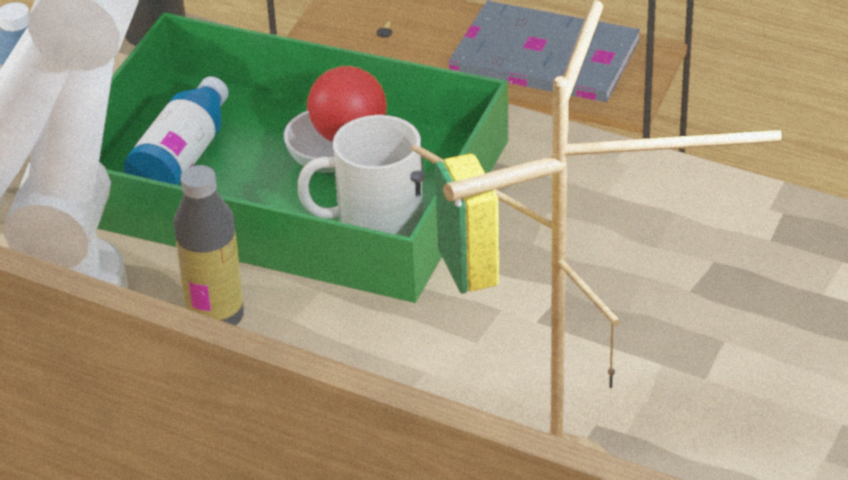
Could you estimate how far the spot at [66, 478] is from the camera?
A. 2.4 ft
B. 0.5 ft
C. 5.0 ft
D. 1.1 ft
C.
Could you estimate how far the bottle located at [179, 134] is from the camera?
A. 7.0 ft
B. 15.2 ft
A.
Could you estimate how far the mug located at [371, 176] is from the camera?
A. 6.6 ft
B. 14.4 ft
A.
Could you estimate how far the sponge located at [467, 228] is from the camera?
A. 19.0 ft
B. 9.9 ft
C. 2.7 ft
D. 5.2 ft
D.
Could you estimate how far the spot at [164, 471] is from the camera?
A. 0.6 ft
B. 1.3 ft
C. 4.8 ft
D. 2.5 ft
C.
Could you estimate how far the spot at [764, 221] is from the camera?
A. 3.2 ft
B. 14.7 ft
C. 31.5 ft
D. 6.9 ft
D.
